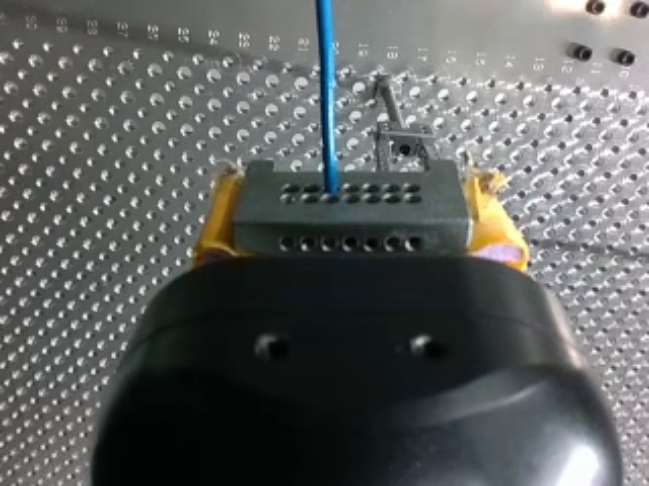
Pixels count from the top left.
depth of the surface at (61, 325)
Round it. around 0.52 m
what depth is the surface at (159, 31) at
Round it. around 0.41 m
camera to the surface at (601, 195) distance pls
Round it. around 0.46 m
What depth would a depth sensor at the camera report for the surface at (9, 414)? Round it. around 0.58 m
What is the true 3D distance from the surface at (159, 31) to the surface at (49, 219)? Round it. around 0.17 m
